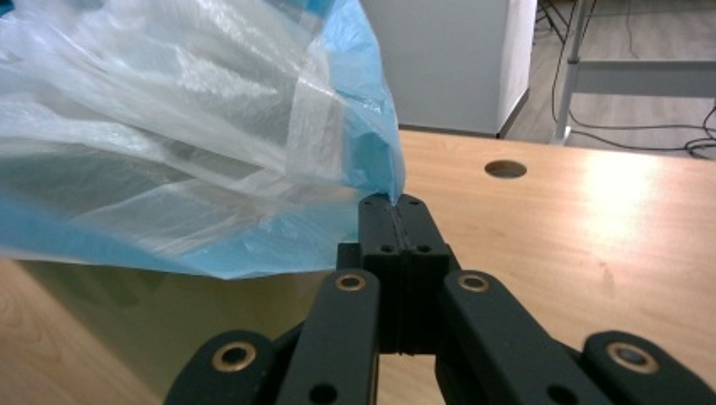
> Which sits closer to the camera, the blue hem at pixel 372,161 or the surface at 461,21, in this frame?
The blue hem at pixel 372,161 is nearer the lens.
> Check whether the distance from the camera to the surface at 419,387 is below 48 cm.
Yep
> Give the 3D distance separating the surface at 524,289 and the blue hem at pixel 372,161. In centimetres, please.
About 22.3 cm.
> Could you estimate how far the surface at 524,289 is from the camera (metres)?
Estimated at 0.291 m.
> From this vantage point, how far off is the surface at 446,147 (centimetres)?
The depth is 52.4 cm.
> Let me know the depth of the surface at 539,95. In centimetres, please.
Roughly 229.2 cm.
